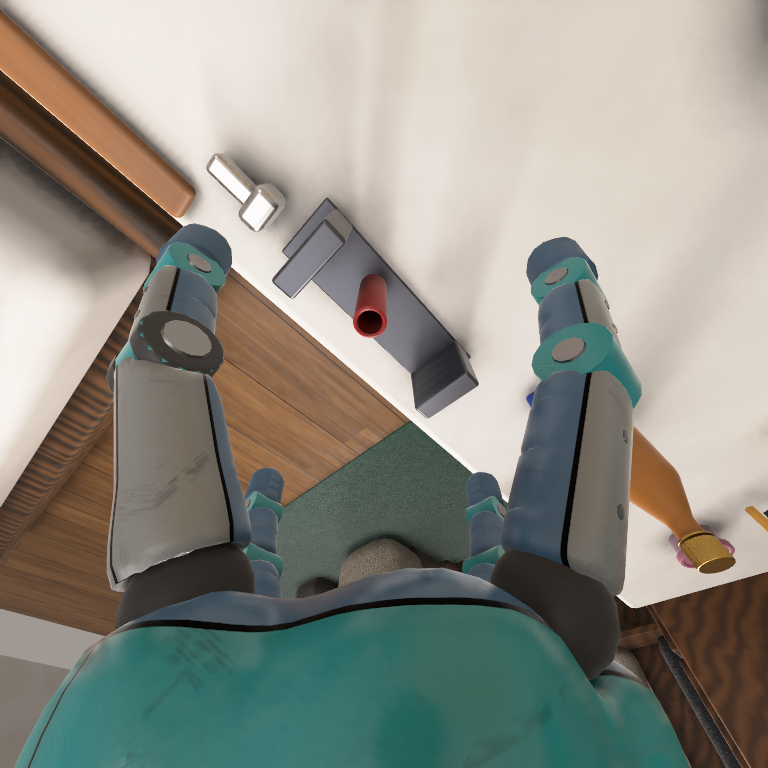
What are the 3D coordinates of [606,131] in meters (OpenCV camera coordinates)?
(0.161, -0.183, 0.231)

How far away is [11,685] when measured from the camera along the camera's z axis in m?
2.926

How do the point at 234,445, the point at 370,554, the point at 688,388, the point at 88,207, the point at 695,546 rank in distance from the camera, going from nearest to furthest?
the point at 695,546
the point at 688,388
the point at 88,207
the point at 234,445
the point at 370,554

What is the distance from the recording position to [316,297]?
0.987 feet

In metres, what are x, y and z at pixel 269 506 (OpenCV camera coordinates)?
(-0.048, 0.051, 0.133)

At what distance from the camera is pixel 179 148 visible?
23.7 centimetres

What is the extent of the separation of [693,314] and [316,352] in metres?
1.005

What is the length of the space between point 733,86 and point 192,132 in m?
0.378

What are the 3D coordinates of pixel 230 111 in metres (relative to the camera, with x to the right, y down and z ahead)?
(-0.108, -0.192, 0.225)

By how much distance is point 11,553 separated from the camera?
1947 millimetres

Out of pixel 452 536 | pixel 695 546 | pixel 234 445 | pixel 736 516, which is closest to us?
pixel 695 546

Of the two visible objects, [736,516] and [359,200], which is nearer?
[359,200]

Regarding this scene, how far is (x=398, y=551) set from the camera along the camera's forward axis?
170.7 cm

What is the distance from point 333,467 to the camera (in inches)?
59.13

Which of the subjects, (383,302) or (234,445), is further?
(234,445)

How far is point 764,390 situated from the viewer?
0.361m

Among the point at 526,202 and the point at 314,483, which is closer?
the point at 526,202

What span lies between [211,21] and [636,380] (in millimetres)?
309

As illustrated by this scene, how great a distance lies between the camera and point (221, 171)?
225 mm

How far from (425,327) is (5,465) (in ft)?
4.016

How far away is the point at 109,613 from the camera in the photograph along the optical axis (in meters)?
2.445

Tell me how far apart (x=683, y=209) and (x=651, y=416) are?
23.3cm

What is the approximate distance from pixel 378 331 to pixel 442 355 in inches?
4.29
